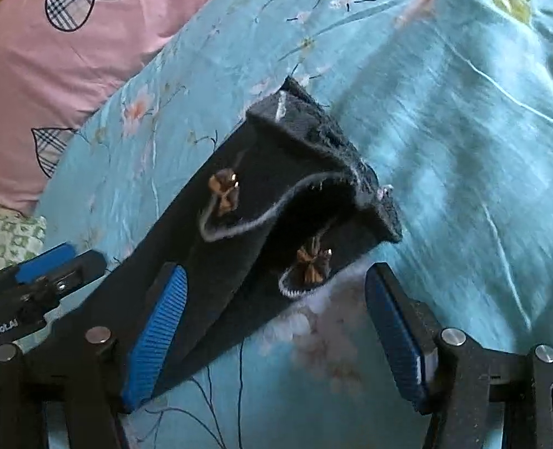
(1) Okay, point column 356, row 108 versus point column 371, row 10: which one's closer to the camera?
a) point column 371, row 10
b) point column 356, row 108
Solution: b) point column 356, row 108
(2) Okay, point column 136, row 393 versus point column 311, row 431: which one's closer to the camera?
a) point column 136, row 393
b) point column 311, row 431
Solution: a) point column 136, row 393
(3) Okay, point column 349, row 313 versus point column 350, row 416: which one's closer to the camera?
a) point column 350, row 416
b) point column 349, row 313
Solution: a) point column 350, row 416
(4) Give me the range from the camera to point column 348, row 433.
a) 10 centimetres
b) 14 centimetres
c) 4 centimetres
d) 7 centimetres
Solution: a) 10 centimetres
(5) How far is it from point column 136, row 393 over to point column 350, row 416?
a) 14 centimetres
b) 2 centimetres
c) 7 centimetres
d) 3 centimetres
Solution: c) 7 centimetres
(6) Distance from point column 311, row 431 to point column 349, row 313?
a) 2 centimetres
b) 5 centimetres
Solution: b) 5 centimetres
